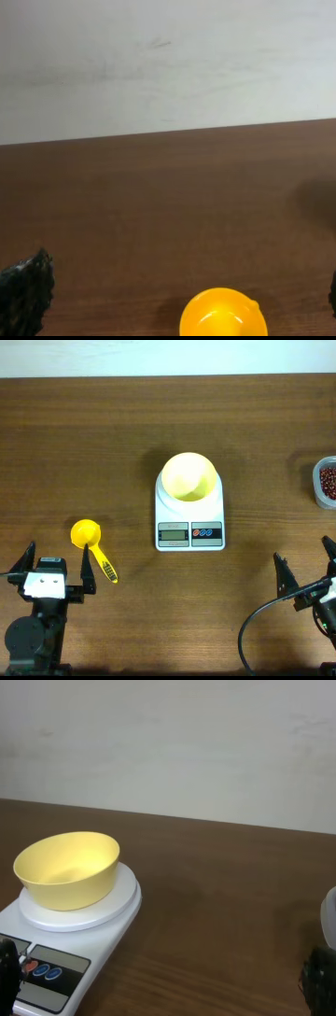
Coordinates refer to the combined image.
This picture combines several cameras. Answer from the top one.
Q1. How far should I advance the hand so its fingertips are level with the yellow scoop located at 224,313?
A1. 94 millimetres

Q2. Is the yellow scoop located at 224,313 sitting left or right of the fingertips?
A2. Right

